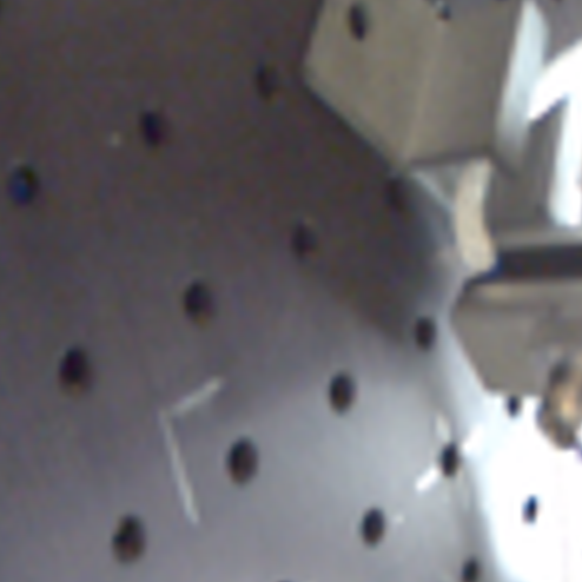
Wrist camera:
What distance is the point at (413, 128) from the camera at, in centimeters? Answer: The point at (413, 128) sits about 15 centimeters away.
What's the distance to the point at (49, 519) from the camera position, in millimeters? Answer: Approximately 110 millimeters.
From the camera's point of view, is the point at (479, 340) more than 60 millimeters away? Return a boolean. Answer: true
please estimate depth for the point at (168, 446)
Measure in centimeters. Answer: Close to 12 centimeters.
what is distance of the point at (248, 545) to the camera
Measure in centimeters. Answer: That's 13 centimeters.
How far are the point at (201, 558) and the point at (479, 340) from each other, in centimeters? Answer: About 6 centimeters apart.
